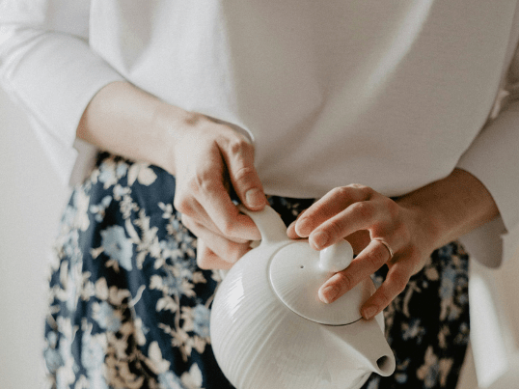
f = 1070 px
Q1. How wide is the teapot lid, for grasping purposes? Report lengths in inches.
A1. About 2.7 inches.

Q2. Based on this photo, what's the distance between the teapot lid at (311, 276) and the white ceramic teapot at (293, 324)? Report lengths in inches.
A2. About 1.3 inches.

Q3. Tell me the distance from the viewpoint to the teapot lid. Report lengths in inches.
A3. About 26.7 inches.

